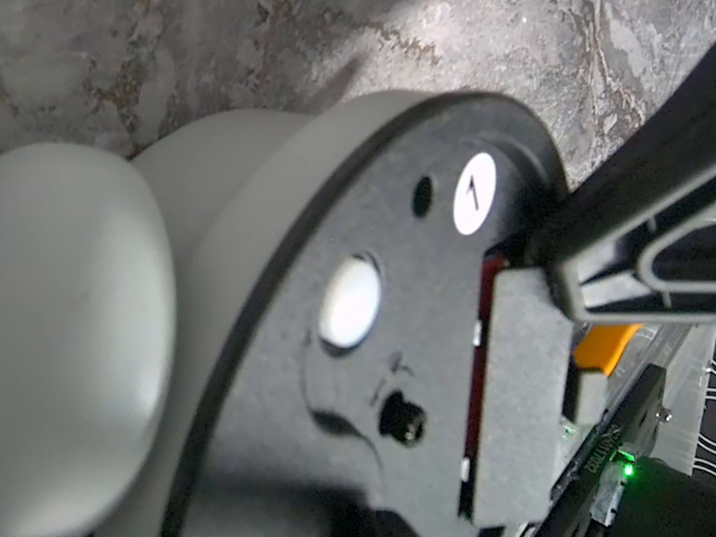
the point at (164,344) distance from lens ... 0.068 meters
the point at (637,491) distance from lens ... 0.463 meters
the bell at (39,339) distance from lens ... 0.061 meters
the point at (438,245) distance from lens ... 0.101 meters
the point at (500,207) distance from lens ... 0.115 meters
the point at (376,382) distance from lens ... 0.095 meters
